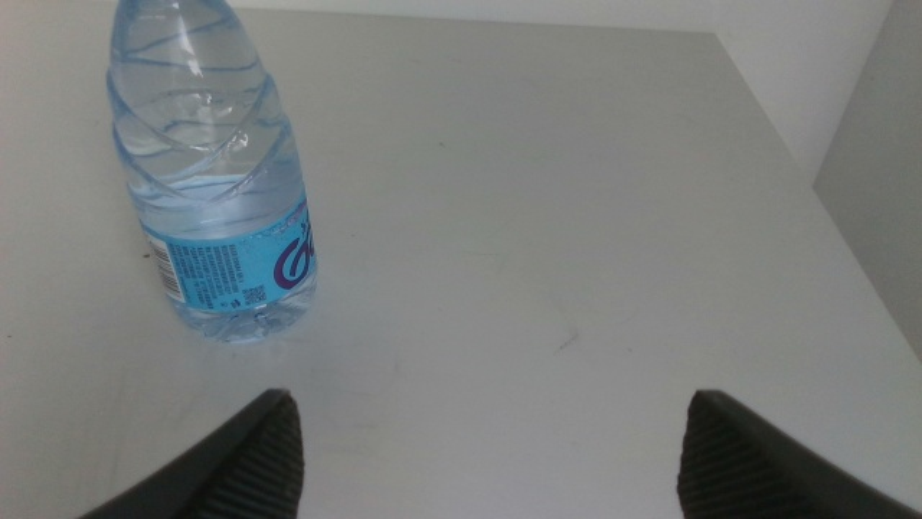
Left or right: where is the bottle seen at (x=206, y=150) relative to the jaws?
Left
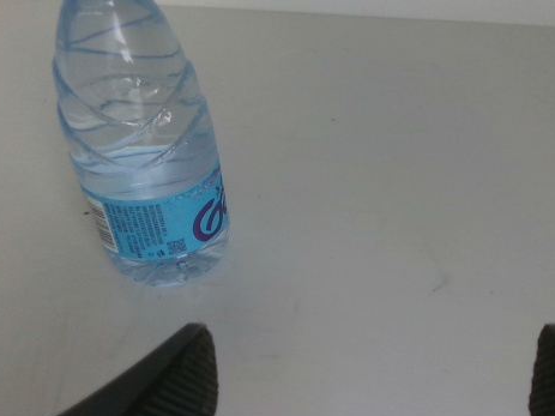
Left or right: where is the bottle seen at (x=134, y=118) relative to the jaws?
Left
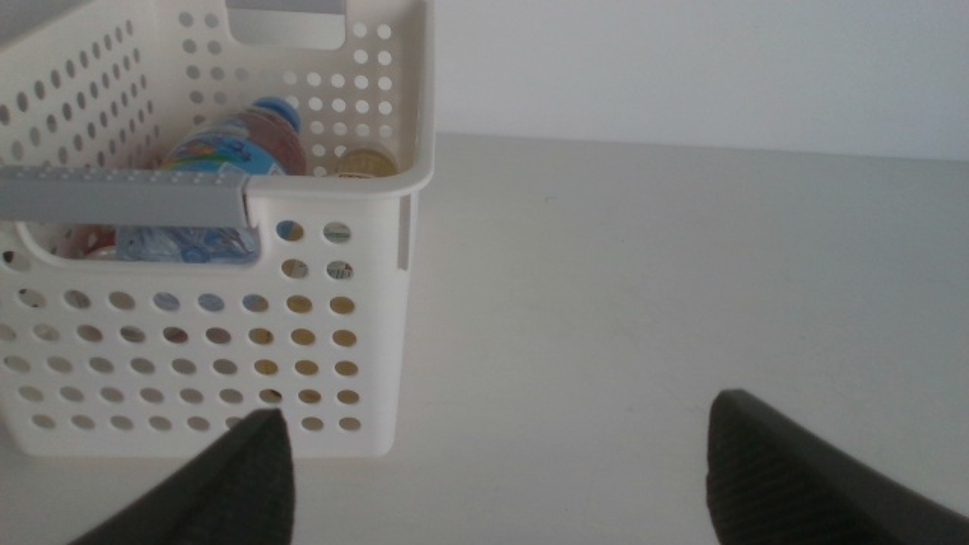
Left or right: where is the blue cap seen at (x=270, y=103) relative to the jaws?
Left
